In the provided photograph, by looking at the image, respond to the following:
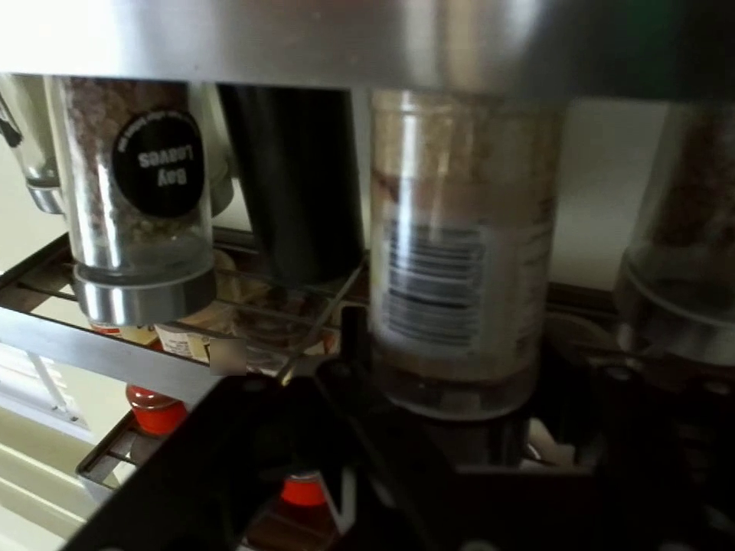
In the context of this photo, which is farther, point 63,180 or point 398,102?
point 63,180

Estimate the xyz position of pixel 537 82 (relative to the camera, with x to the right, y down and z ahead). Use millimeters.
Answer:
(29, -33, 98)

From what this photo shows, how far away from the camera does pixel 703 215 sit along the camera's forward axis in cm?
13.2

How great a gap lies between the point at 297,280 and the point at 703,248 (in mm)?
116

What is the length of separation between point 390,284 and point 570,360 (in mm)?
47

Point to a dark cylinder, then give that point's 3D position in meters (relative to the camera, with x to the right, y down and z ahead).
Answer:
(302, 192), at (-0.020, -0.025, 0.170)

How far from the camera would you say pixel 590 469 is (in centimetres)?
9.9

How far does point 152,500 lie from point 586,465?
0.078 m

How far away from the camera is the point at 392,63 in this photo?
106 mm

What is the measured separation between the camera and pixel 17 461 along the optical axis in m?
0.775

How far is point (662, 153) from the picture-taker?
0.141m

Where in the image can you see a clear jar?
(468, 291)

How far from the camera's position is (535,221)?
119mm

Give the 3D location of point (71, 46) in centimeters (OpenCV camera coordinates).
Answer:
(-7.2, -5.6, 13.3)

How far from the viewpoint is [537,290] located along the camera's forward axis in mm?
128

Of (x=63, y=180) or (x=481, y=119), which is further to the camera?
(x=63, y=180)

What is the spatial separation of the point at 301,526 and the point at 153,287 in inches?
7.31

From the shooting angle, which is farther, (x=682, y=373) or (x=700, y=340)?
(x=682, y=373)

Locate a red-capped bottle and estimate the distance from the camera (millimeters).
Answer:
[156, 405], 312 millimeters

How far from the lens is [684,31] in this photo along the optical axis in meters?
0.087
